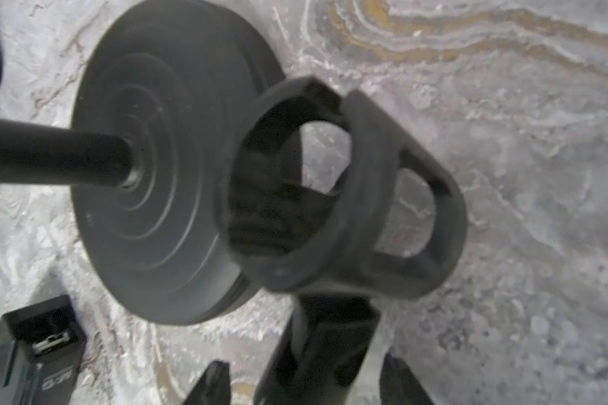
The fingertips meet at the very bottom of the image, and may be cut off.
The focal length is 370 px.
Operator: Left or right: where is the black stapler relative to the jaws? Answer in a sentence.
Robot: Measured against the claw, the black stapler lies left.
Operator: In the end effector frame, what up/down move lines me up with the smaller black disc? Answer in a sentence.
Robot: The gripper's vertical error to the smaller black disc, expressed in its own frame, is 2.5 in up.
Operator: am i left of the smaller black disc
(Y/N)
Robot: N
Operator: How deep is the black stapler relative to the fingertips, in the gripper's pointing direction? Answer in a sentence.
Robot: Depth-wise, along the approach, the black stapler lies in front of the fingers by 2.0 in.
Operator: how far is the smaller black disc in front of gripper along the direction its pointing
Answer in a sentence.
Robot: Depth-wise, along the approach, the smaller black disc lies in front of the fingers by 2.4 in.
